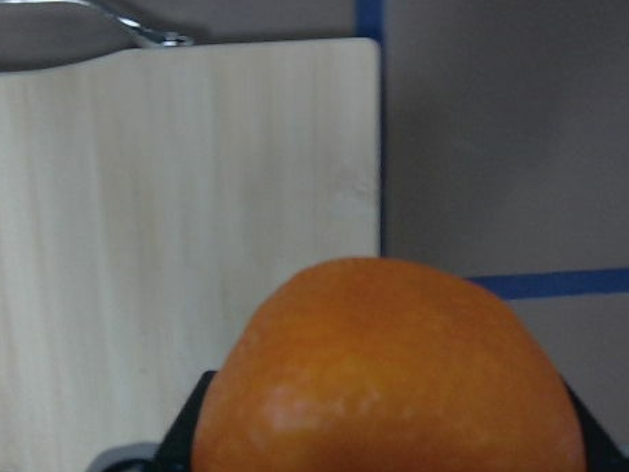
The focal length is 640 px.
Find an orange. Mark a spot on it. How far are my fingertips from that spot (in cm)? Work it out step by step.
Where the fingertips would meet: pixel (371, 410), depth ≈ 16.0 cm
Orange: pixel (384, 384), depth ≈ 11.0 cm
Ahead = object depth - fingertip depth = 11.0 - 16.0 = -5.0 cm
Right of the fingertips ≈ -0.2 cm
Down from the fingertips ≈ -2.2 cm
Total distance = √(ahead² + right² + down²) = √((-5.0)² + (-0.2)² + (-2.2)²) = 5.5 cm
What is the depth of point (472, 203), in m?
0.228
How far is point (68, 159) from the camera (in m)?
0.217
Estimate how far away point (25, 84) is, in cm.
21.1
